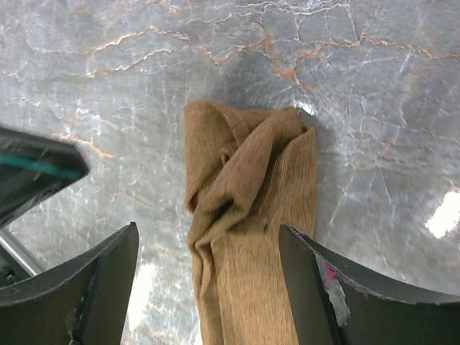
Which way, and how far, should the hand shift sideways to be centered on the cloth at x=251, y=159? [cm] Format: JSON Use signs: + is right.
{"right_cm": 2.3}

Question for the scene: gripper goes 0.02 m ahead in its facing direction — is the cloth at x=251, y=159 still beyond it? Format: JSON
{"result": true}

